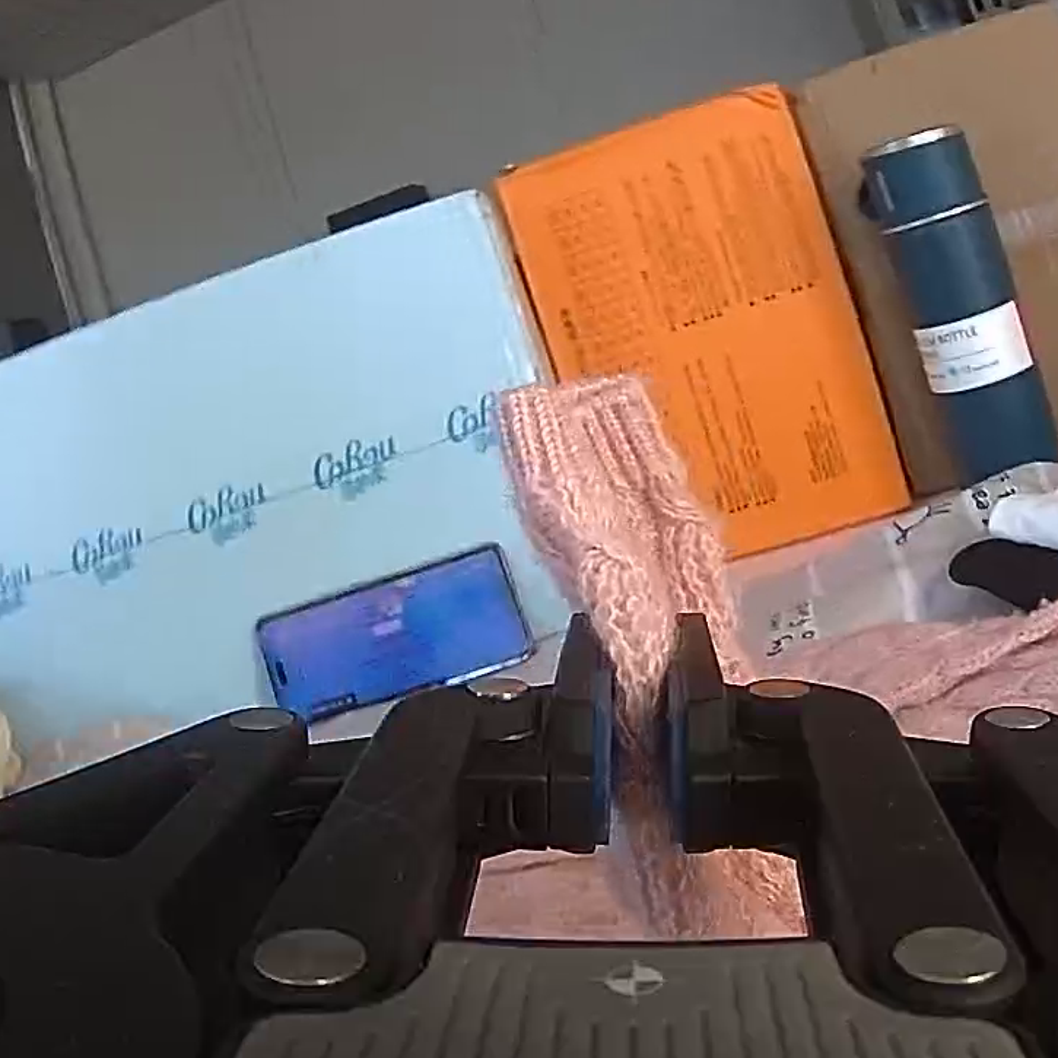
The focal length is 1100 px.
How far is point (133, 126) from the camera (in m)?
4.287
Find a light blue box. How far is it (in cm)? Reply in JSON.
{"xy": [197, 489], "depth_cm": 63.4}
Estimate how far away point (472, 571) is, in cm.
64.3
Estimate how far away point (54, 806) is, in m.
0.070
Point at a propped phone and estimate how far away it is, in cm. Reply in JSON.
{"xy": [394, 635], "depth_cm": 63.0}
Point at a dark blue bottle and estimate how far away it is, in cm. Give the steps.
Location: (956, 314)
Edge pixels: (909, 321), (1014, 284)
Size in pixels = √((1014 - 909)² + (321 - 284)²) = 111 px
Physical size ≈ 6.3 cm
Distance from the camera = focal length × physical size / size in pixels = 1100 × 6.3 / 111 = 62.4 cm
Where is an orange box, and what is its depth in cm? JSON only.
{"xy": [708, 343], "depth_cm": 68.8}
